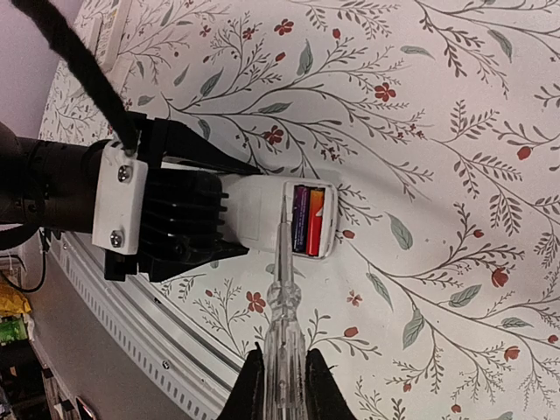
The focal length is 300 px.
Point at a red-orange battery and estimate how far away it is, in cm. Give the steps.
Pixel: (318, 194)
Endpoints: (313, 256), (317, 189)
Size in pixels = √((317 − 313)² + (256 − 189)²) = 67 px
Real size ≈ 4.4 cm
Distance from the camera = focal length × real size / size in pixels = 300 × 4.4 / 67 = 19.7 cm
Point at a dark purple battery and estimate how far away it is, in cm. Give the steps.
Pixel: (300, 212)
Endpoints: (298, 252), (302, 186)
Size in pixels = √((302 − 298)² + (252 − 186)²) = 66 px
Real size ≈ 4.4 cm
Distance from the camera = focal length × real size / size in pixels = 300 × 4.4 / 66 = 20.0 cm
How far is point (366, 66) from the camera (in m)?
0.189
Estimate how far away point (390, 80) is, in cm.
18.1
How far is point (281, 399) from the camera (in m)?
0.065
